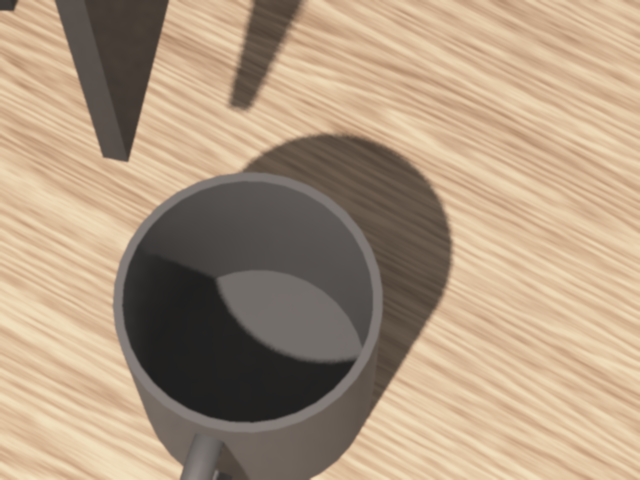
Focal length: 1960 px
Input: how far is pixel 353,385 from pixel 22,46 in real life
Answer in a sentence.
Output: My estimate is 22.3 centimeters.
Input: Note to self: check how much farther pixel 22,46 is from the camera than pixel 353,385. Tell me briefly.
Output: About 14.1 centimeters.
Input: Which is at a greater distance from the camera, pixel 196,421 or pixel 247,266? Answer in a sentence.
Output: Pixel 247,266 is further.
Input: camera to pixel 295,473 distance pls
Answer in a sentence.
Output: It's roughly 68.1 centimeters from the lens.
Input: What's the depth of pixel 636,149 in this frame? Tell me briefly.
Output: Around 74.2 centimeters.
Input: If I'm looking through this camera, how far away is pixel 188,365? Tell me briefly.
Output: Close to 71.2 centimeters.
